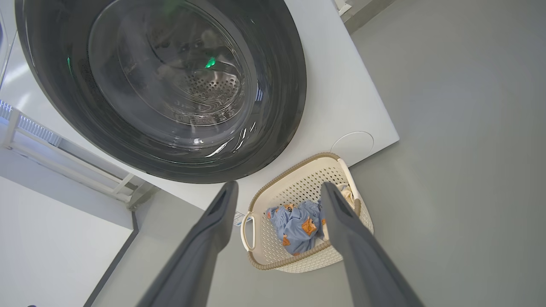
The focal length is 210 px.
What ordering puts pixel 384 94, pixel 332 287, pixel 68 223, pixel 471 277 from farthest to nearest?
pixel 68 223 → pixel 384 94 → pixel 332 287 → pixel 471 277

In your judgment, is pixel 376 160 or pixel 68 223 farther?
pixel 68 223

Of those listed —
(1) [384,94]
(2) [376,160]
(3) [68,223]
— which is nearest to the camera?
(2) [376,160]

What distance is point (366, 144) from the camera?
1.658 feet

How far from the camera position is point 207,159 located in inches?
18.75

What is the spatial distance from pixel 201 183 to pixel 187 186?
7.8 centimetres

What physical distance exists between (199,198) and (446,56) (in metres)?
0.798

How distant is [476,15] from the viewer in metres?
0.561

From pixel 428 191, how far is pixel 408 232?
9.2cm

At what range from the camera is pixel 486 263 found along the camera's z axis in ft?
0.957

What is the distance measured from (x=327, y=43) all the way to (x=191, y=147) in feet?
1.159

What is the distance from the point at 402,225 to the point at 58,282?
6.176 ft

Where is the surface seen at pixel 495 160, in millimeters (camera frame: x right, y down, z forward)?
(396, 15, 357)

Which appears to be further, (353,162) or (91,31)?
(353,162)

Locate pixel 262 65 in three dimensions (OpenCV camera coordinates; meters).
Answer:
(-0.017, -0.144, 0.348)

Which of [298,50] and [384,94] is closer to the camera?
[298,50]

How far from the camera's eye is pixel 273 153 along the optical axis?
0.455 metres

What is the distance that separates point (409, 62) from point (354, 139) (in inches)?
14.60

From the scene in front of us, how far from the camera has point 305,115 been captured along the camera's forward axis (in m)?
0.445

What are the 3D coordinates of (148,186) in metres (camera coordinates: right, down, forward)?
(-0.992, 0.281, 1.649)

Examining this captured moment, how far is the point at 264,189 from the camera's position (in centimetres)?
56.7

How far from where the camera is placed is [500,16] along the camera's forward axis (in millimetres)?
507

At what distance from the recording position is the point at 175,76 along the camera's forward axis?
0.419m
